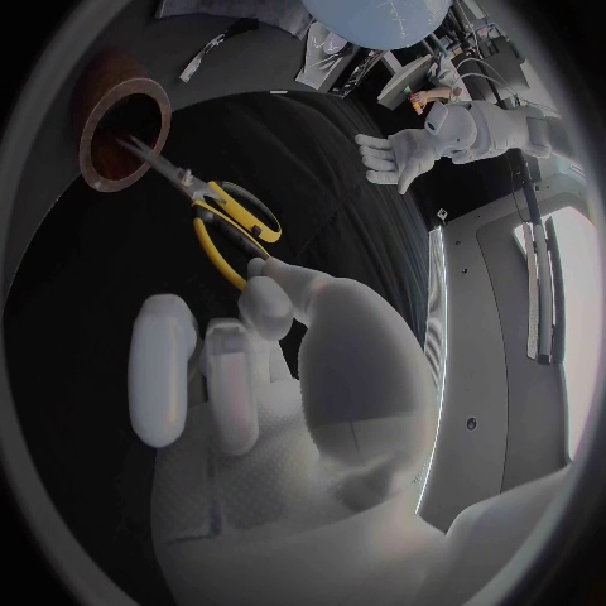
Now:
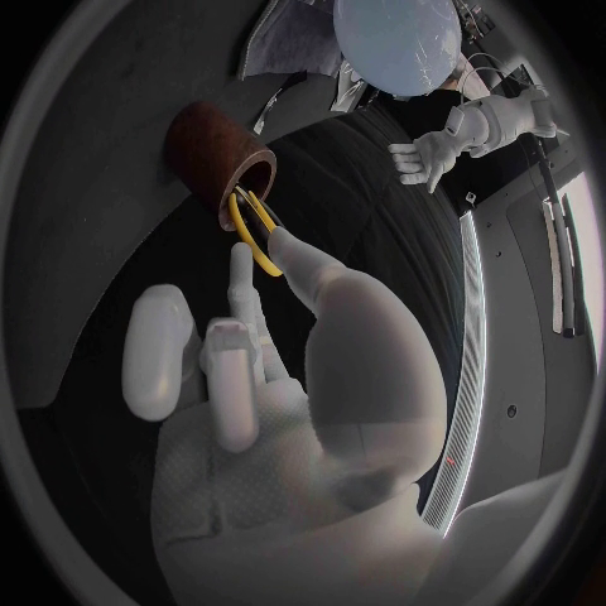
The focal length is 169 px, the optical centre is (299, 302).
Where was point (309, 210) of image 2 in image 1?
[267, 194]
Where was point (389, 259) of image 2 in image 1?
[352, 260]
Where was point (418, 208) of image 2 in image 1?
[389, 214]
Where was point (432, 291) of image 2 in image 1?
[395, 298]
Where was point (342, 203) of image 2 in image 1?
[306, 194]
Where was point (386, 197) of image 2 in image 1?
[356, 196]
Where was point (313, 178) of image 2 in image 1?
[277, 162]
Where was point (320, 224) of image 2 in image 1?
[277, 211]
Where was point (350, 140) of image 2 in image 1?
[325, 133]
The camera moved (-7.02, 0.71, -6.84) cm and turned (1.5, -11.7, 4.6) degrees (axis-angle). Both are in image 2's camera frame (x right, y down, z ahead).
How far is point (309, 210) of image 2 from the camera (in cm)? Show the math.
In image 1: (267, 194)
Lens distortion: too large to triangulate
Estimated depth ≈ 70.4 cm
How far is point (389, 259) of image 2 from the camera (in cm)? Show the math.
In image 1: (352, 260)
Lens distortion: too large to triangulate
Estimated depth ≈ 87.0 cm
